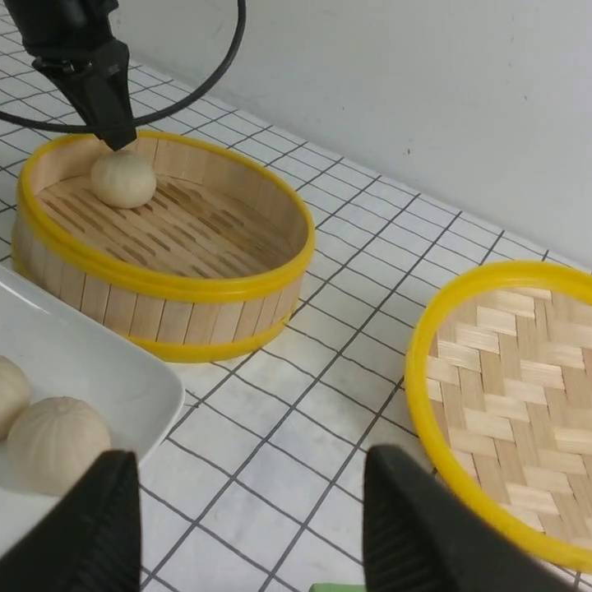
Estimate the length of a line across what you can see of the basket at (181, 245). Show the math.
Physical size: about 22.3 cm
Opposite edges: (30, 158), (293, 309)
Size in the image = sqrt((293 - 30)^2 + (309 - 158)^2) = 303 px
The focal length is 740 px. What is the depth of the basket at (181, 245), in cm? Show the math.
Depth = focal length * physical size / size in the image = 740 * 22.3 / 303 = 54.5 cm
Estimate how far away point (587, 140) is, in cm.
71.7
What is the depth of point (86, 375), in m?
0.464
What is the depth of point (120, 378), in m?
0.463
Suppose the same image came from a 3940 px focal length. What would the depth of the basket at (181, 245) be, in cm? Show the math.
Depth = focal length * physical size / size in the image = 3940 * 22.3 / 303 = 290.0 cm
